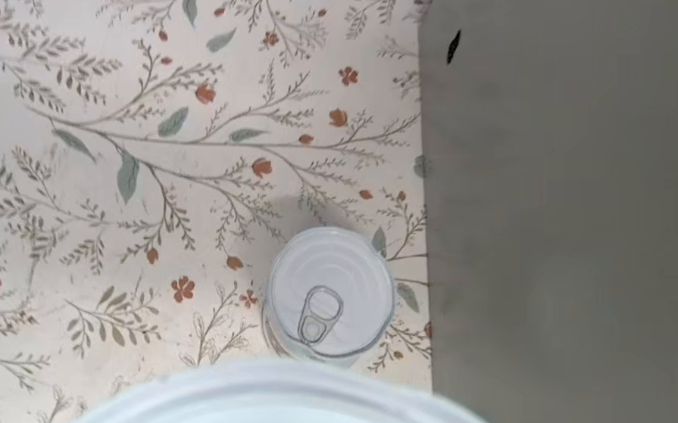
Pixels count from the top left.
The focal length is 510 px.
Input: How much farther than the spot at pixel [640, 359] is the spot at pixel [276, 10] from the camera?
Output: 271 millimeters.
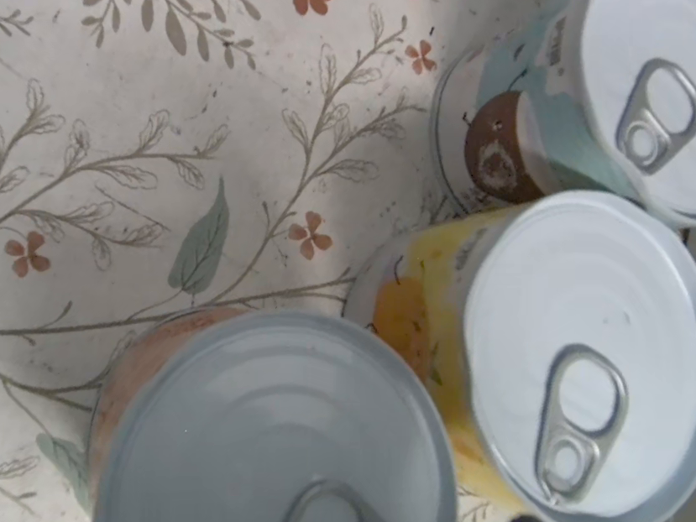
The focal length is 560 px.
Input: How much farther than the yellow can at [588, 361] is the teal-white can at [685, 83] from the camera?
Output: 23 millimeters.
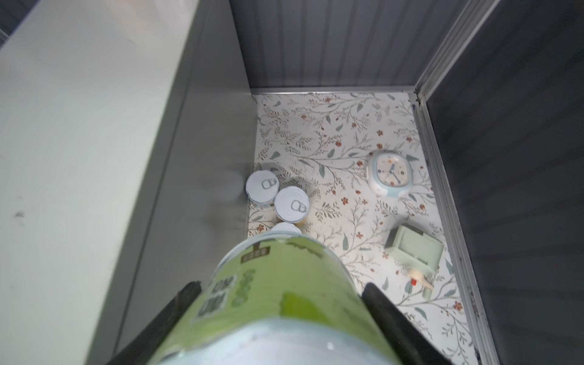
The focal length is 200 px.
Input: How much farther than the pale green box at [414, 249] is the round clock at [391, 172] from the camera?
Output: 92 millimeters.
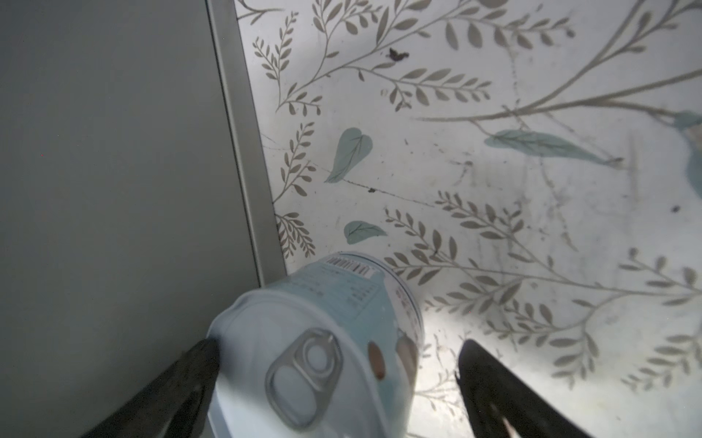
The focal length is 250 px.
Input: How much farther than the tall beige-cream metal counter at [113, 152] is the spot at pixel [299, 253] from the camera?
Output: 60 millimeters.
